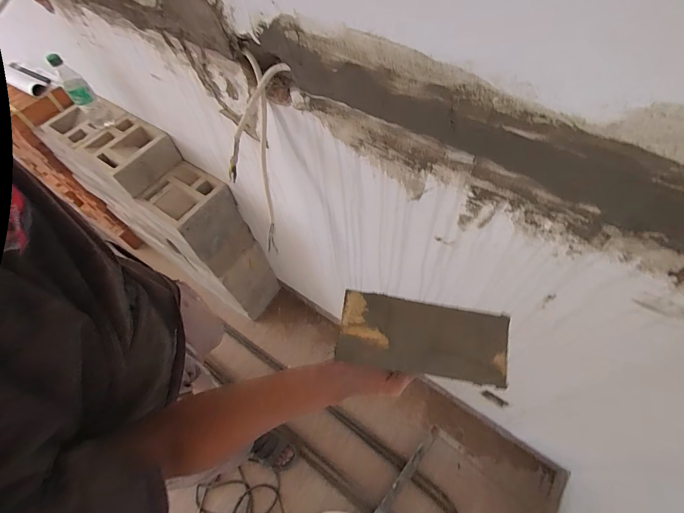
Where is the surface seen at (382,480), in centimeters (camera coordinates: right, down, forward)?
(14.0, 77.8, 118.8)

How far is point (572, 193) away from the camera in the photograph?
40.4 centimetres

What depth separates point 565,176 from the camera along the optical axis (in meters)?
0.392

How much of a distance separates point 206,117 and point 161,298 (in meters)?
0.455

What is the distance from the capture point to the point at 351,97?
49.4 centimetres

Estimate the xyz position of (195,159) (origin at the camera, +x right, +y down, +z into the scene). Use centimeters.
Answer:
(-45.1, -29.8, 105.6)

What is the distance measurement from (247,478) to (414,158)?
49.76 inches

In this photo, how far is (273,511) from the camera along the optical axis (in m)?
1.175

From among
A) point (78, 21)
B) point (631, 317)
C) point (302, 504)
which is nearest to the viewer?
point (631, 317)

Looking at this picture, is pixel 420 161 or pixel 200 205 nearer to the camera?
pixel 420 161

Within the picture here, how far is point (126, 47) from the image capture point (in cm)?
77.8

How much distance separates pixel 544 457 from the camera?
1.154m

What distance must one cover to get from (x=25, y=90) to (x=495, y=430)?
80.92 inches

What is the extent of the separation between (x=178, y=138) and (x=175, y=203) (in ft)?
0.623

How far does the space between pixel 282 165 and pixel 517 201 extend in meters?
0.505

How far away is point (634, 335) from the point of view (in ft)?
1.681

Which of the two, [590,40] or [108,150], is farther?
[108,150]

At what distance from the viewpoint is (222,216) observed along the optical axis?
110.5 cm

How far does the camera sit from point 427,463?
4.298 ft

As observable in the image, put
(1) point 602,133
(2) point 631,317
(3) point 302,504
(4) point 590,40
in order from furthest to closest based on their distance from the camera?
1. (3) point 302,504
2. (2) point 631,317
3. (4) point 590,40
4. (1) point 602,133

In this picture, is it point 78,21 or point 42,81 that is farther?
point 42,81

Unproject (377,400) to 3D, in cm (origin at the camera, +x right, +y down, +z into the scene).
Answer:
(14.2, 57.1, 135.8)

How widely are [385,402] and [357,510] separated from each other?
36.1cm
